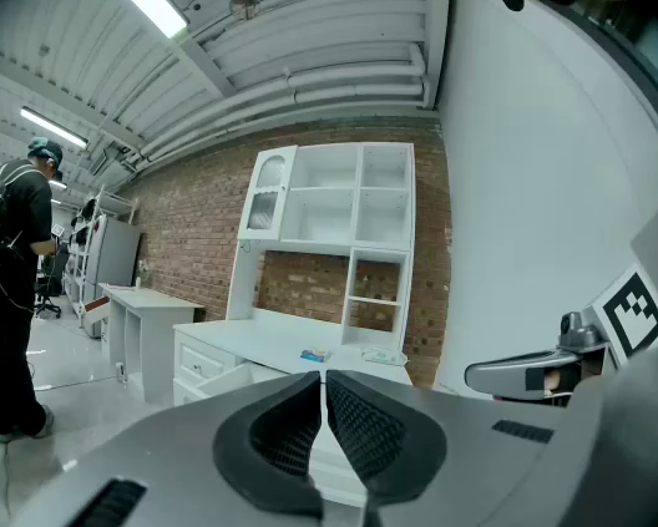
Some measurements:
The desk located at (279, 337) or the point at (440, 178), which one's closer?
desk located at (279, 337)
Need depth of the point at (261, 273) from the camera. Report lengths in m.
1.35
How do the point at (243, 130) and the point at (284, 249) compare, which is closer to the camera?
point at (284, 249)
